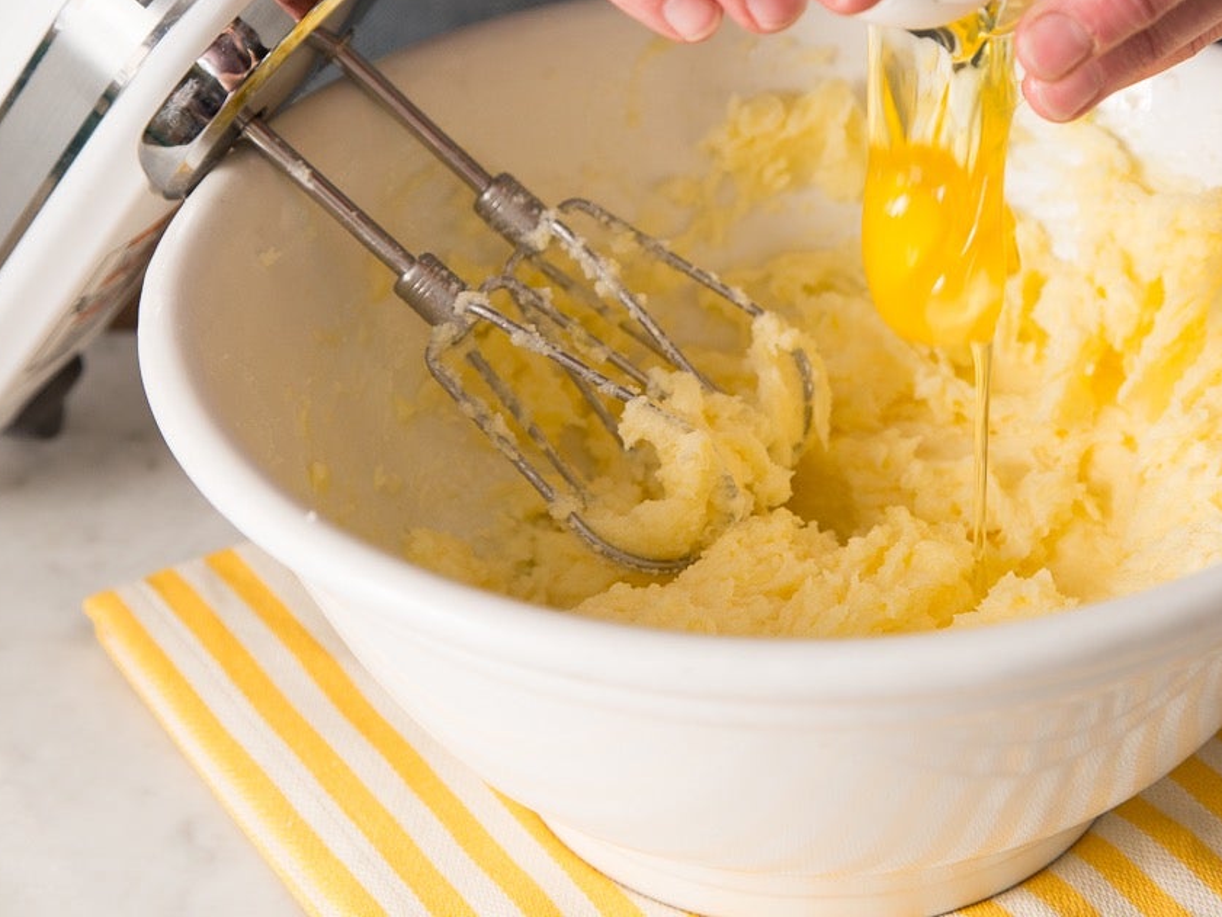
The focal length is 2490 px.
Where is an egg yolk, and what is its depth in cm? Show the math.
Position in the image: (940, 179)
Opposite edges: (937, 346), (948, 25)
Apparent span = √((948 - 937)² + (346 - 25)²) = 321 px
True span ≈ 7.3 cm
Distance from the camera = focal length · true span / apparent span = 2490 · 7.3 / 321 = 56.6 cm
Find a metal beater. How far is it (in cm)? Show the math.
Position in the image: (510, 304)
Opposite edges: (207, 53), (730, 477)
Apparent span = √((730 - 207)² + (477 - 53)²) = 673 px
True span ≈ 16.2 cm
Distance from the camera = focal length · true span / apparent span = 2490 · 16.2 / 673 = 59.9 cm
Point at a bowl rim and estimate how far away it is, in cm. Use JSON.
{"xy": [839, 657], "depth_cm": 44.1}
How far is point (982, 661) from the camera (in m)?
0.441
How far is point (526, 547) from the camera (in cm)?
61.4
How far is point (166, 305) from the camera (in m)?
0.529
